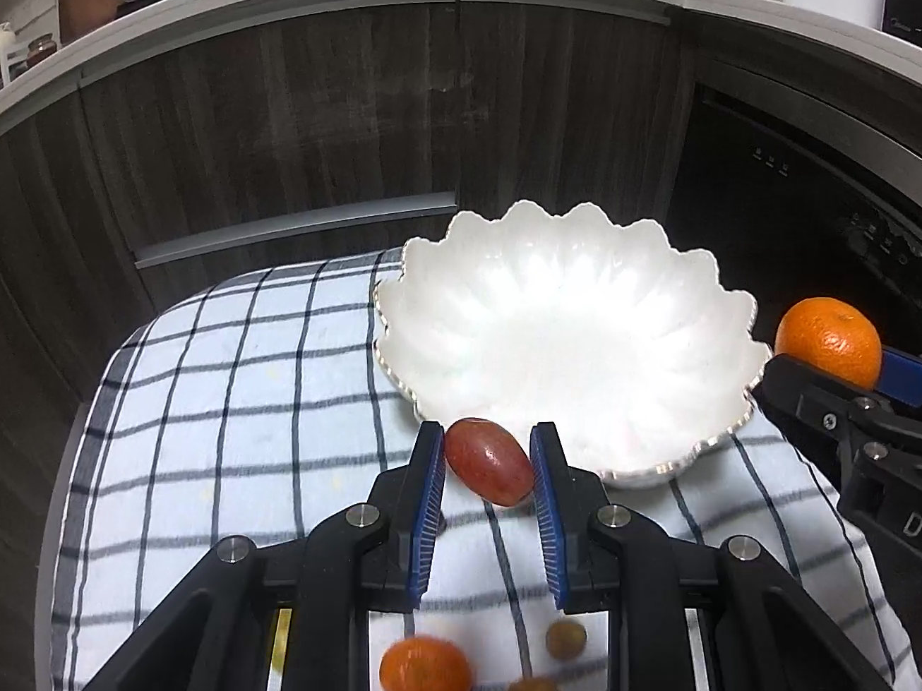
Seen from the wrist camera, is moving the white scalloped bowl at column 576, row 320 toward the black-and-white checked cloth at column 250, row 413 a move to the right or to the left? left
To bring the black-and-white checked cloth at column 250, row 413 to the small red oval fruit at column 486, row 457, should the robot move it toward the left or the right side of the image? right
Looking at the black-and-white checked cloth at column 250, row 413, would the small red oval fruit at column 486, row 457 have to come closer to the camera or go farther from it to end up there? farther
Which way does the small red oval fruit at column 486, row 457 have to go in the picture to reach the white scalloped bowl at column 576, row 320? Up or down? up
